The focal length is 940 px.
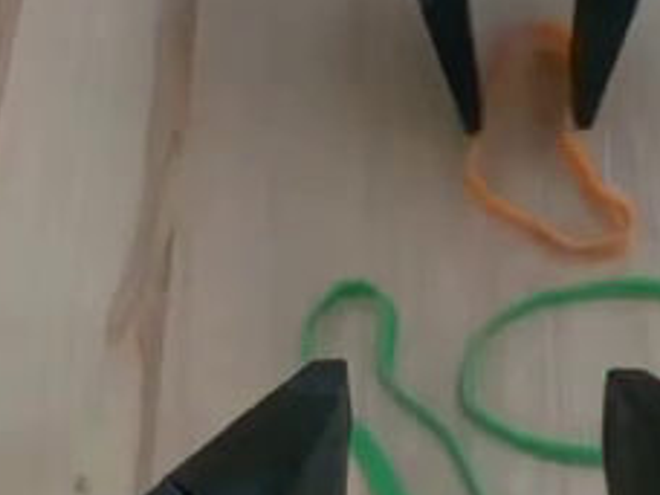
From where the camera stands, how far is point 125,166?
0.241 m

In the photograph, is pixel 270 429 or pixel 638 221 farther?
pixel 638 221

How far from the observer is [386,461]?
21.2cm

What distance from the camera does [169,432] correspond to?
214 millimetres

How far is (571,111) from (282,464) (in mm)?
192

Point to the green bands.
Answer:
[606, 366]

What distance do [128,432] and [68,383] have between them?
0.019m

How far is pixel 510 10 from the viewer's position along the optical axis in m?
0.262

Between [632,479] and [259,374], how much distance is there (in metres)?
0.135

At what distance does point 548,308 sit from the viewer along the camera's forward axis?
226mm

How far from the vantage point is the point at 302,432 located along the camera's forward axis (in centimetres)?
8.4

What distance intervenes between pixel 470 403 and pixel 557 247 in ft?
0.154

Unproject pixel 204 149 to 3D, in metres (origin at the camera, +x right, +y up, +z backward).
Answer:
(-0.032, 0.025, -0.243)

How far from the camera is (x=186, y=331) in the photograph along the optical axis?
8.82 inches

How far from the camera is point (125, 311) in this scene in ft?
0.741

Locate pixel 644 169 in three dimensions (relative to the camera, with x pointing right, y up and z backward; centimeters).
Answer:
(8.3, 2.1, -24.2)

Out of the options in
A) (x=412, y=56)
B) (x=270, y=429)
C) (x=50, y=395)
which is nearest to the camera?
(x=270, y=429)

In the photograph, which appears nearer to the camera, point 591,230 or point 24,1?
point 591,230
